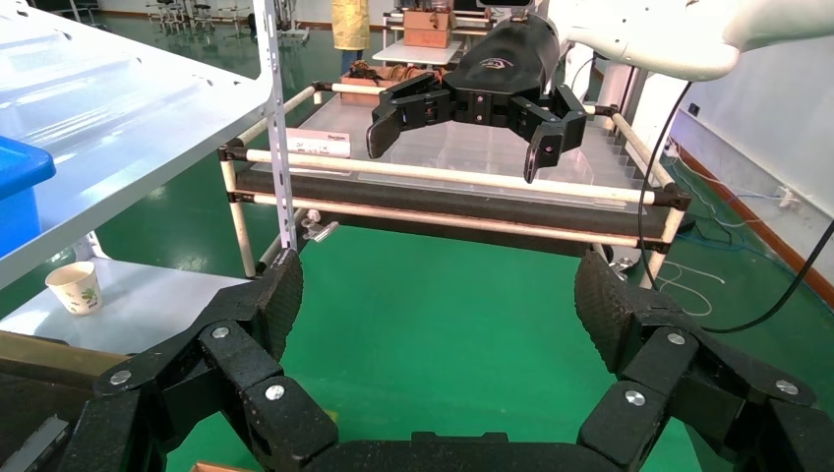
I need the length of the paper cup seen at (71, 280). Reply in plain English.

The longest measurement of the paper cup seen at (71, 280) is around 3.9 in.

